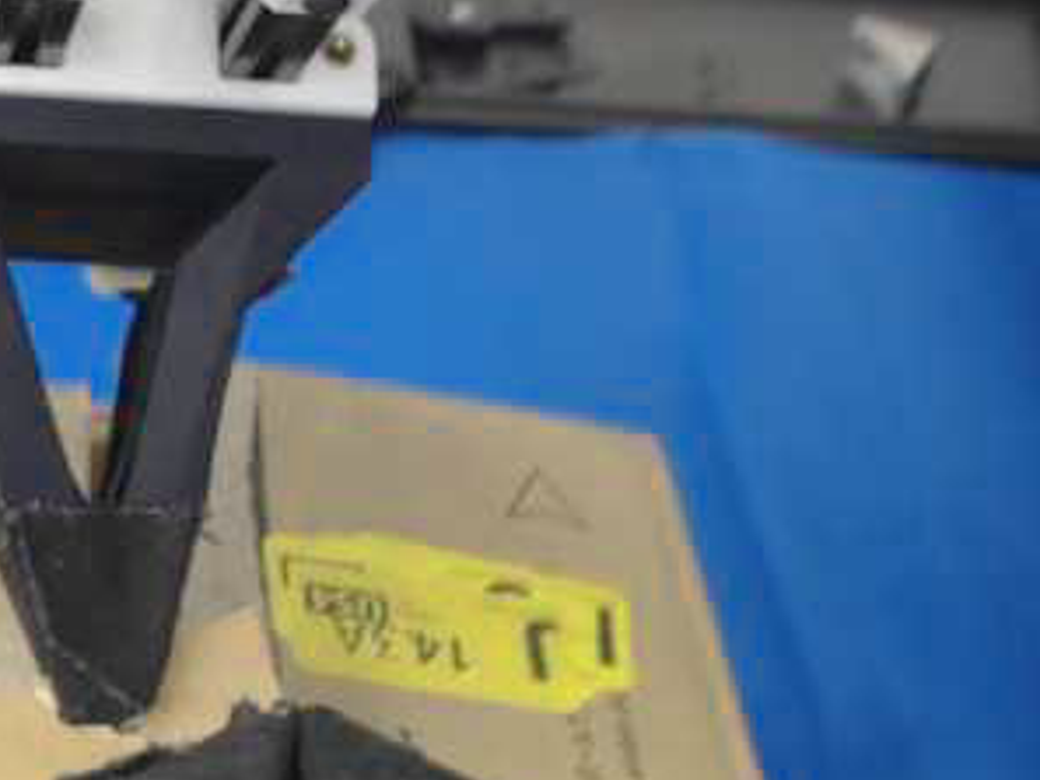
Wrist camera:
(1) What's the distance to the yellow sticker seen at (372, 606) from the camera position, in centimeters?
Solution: Around 36.0 cm.
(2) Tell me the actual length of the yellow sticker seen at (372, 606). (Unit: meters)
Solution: Around 0.061 m.
